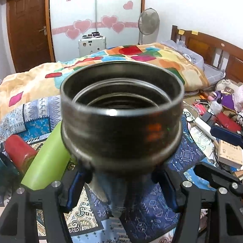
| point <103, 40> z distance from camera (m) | 1.446 |
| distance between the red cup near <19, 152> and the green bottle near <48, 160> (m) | 0.085 |
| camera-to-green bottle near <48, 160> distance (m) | 0.189 |
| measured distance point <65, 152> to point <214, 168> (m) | 0.235 |
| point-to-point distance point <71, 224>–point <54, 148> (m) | 0.140 |
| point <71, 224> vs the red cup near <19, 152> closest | point <71, 224> |
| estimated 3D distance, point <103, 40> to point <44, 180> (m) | 1.730 |
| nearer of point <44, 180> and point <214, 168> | point <214, 168> |
